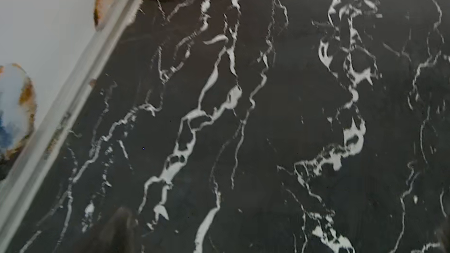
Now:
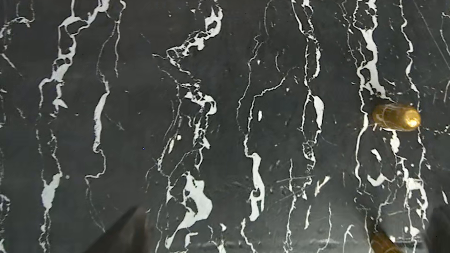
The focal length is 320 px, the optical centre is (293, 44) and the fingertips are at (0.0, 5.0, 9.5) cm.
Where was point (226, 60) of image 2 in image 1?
[370, 190]
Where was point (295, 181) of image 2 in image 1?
out of view
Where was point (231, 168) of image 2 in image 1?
out of view
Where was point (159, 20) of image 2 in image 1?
[290, 126]
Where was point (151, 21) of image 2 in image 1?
[280, 126]
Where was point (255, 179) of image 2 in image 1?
out of view
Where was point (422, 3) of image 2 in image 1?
out of view
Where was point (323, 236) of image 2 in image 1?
out of view
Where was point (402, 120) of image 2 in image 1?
out of view
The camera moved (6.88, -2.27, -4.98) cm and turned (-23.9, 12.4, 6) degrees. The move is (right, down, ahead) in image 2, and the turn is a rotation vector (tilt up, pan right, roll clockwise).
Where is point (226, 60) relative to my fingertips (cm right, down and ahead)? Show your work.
Same point in image 1: (370, 190)
Lens distortion: small
Corrected for the turn = (370, 190) rotated by (23.9, -12.4, -6) degrees = (302, 41)
Parallax in x = 302 - 226 = 76 px
Pixels from centre = 302 - 293 = 9 px
Depth = (focal length * move right - pixels from centre * move ahead) / parallax = (320 * 6.88 - 9 * (-4.98)) / 76 = (2201.6 - (-44.82)) / 76 = 2246.42 / 76 = 29.6 cm
Right of the camera = (x - centre x) * depth / focal length = (226 - 293) * 29.6 / 320 = -6.2 cm
Down from the camera = (y - centre y) * depth / focal length = (60 - 44) * 29.6 / 320 = 1.5 cm
Offset = (right, down, depth) - fingertips = (-6.2, 1.5, 29.6) - (0.0, 5.0, 9.5) = (-6.2, -3.5, 20.1) cm
Between the fingers? no
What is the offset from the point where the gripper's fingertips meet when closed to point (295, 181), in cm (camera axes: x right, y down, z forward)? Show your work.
Same point in image 1: out of view, so can't triangulate
Depth by eye ~ 28.2 cm
Right of the camera ~ 0.2 cm
Down from the camera ~ 11.3 cm
Offset = (right, down, depth) - fingertips = (0.2, 11.3, 28.2) - (0.0, 5.0, 9.5) = (0.2, 6.3, 18.7) cm
Between the fingers? no
